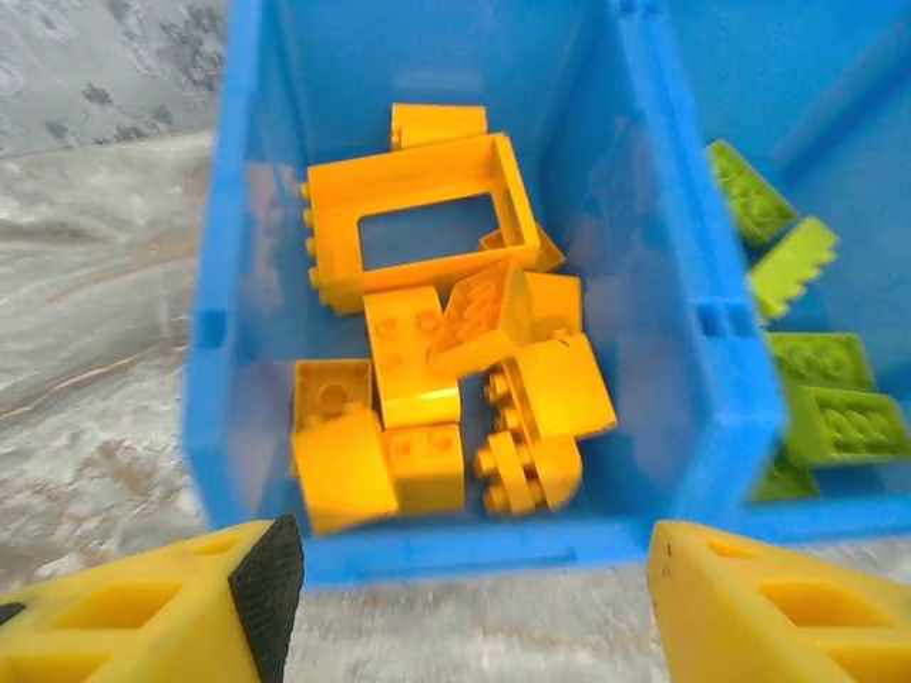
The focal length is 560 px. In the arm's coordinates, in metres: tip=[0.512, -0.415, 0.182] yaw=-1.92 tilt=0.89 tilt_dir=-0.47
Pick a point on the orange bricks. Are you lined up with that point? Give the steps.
Orange bricks: at (427, 356)
Spot straight below the gripper: (426, 578)
Error right in the picture ≈ -0.002 m
Error up in the picture ≈ 0.081 m
Picture right, in the arm's axes = (cos(yaw), sin(yaw)) = (cos(-1.92), sin(-1.92)) = (-0.342, -0.940)
Picture up, in the arm's axes = (-sin(yaw), cos(yaw)) = (0.940, -0.342)
Move = error right × picture right + error up × picture up = -0.002 × (-0.342, -0.940) + 0.081 × (0.940, -0.342) = (0.077, -0.026) m
New position = tip + move = (0.512, -0.415) + (0.077, -0.026) = (0.589, -0.441) m
Length of the move = √(0.077² + (-0.026)²) = 0.081 m
Lined up (within 0.02 m)? 0.081 ≥ 0.02, so no
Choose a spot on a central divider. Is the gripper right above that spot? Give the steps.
Central divider: at (671, 285)
Spot straight below the gripper: (426, 578)
Error right in the picture ≈ 0.070 m
Error up in the picture ≈ 0.084 m
Picture right, in the arm's axes = (cos(yaw), sin(yaw)) = (cos(-1.92), sin(-1.92)) = (-0.342, -0.940)
Picture up, in the arm's axes = (-sin(yaw), cos(yaw)) = (0.940, -0.342)
Move = error right × picture right + error up × picture up = 0.070 × (-0.342, -0.940) + 0.084 × (0.940, -0.342) = (0.055, -0.095) m
New position = tip + move = (0.512, -0.415) + (0.055, -0.095) = (0.567, -0.510) m
Length of the move = √(0.055² + (-0.095)²) = 0.110 m
Lined up (within 0.02 m)? 0.110 ≥ 0.02, so no
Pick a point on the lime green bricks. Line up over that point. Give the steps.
Lime green bricks: at (833, 419)
Spot straight below the gripper: (426, 578)
Error right in the picture ≈ 0.178 m
Error up in the picture ≈ 0.066 m
Picture right, in the arm's axes = (cos(yaw), sin(yaw)) = (cos(-1.92), sin(-1.92)) = (-0.342, -0.940)
Picture up, in the arm's axes = (-sin(yaw), cos(yaw)) = (0.940, -0.342)
Move = error right × picture right + error up × picture up = 0.178 × (-0.342, -0.940) + 0.066 × (0.940, -0.342) = (0.001, -0.190) m
New position = tip + move = (0.512, -0.415) + (0.001, -0.190) = (0.513, -0.605) m
Length of the move = √(0.001² + (-0.190)²) = 0.190 m
Lined up already (within 0.02 m)? 0.190 ≥ 0.02, so no
